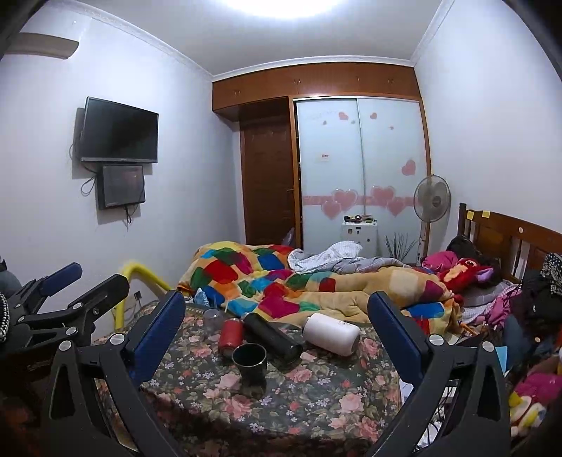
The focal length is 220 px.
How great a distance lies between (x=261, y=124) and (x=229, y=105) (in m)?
0.70

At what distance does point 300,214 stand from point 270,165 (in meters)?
1.05

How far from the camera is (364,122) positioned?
6.632 ft

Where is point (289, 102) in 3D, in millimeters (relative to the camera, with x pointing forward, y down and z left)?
(2172, -1486, -174)

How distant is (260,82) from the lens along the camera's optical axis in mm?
2193

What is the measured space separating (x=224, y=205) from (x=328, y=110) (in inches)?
70.73

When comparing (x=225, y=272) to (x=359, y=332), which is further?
(x=225, y=272)

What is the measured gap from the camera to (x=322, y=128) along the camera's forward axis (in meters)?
2.18

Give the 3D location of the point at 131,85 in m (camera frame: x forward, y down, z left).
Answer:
(1.164, -1.180, 1.150)

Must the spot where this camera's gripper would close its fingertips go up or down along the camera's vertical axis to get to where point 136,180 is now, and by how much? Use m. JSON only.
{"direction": "up", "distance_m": 0.421}

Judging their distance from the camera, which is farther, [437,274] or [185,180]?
[185,180]

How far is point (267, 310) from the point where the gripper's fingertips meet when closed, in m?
0.75

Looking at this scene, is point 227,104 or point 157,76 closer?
point 157,76

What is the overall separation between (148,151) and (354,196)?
204.6cm

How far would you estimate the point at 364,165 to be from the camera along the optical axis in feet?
6.99

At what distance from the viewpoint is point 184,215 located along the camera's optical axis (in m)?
2.06

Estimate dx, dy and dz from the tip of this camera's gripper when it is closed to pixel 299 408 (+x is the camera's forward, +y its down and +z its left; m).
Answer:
(0.203, 0.321, -0.050)

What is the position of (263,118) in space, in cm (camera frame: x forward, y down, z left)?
(292.2, -168.8, 16.1)

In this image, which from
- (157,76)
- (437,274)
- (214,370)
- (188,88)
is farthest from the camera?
(188,88)

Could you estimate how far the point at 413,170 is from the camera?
196.2 centimetres

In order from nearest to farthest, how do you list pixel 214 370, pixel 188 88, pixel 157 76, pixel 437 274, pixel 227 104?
pixel 214 370 < pixel 437 274 < pixel 157 76 < pixel 188 88 < pixel 227 104

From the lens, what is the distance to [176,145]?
185.3cm

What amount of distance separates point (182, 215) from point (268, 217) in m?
1.44

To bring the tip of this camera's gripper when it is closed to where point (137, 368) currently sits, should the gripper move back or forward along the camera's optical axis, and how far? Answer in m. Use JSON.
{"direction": "back", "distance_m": 0.065}

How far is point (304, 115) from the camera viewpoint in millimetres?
2198

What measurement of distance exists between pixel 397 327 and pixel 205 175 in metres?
2.59

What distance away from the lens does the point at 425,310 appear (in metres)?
0.65
